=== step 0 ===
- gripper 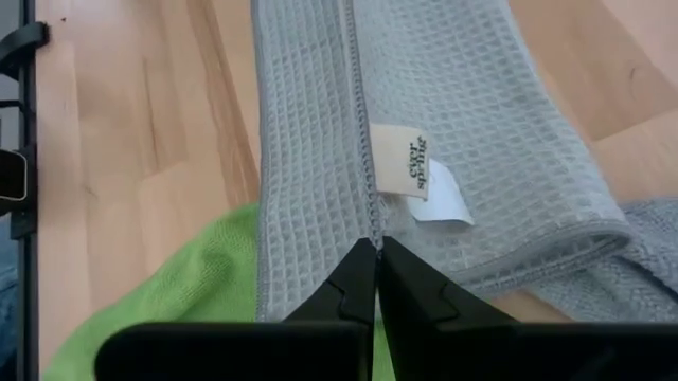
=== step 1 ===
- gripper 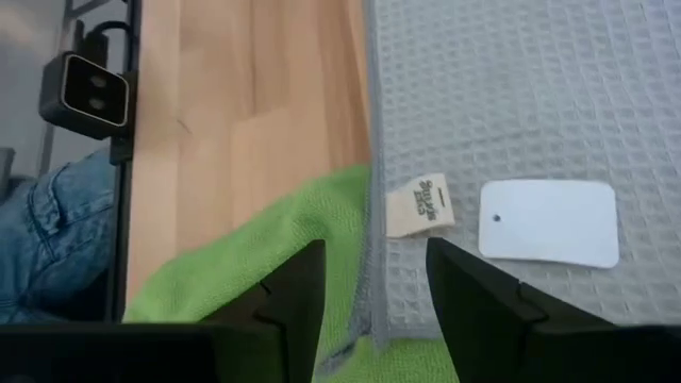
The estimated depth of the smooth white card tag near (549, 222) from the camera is 154 mm.
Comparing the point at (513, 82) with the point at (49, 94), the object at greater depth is the point at (49, 94).
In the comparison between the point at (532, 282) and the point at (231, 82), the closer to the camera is the point at (532, 282).
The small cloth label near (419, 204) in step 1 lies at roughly 176 mm from the camera.
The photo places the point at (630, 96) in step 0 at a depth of 185 mm.
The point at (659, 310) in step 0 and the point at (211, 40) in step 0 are 320 mm apart.
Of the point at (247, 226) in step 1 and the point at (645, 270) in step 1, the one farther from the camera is the point at (247, 226) in step 1.
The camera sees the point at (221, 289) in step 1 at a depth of 187 mm.
